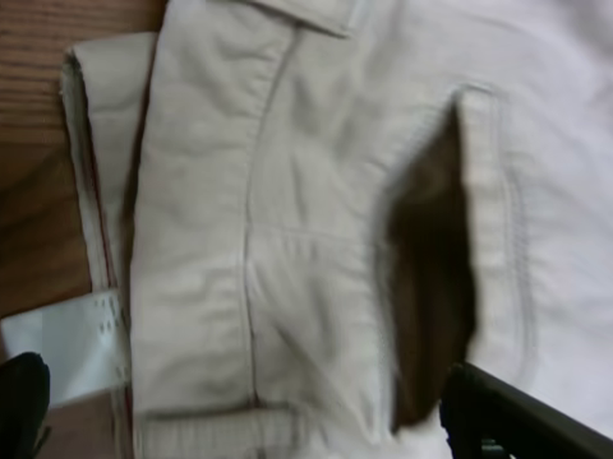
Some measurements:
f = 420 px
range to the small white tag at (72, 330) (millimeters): 155
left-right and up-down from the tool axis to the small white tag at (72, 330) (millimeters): left: 65 and down: 30
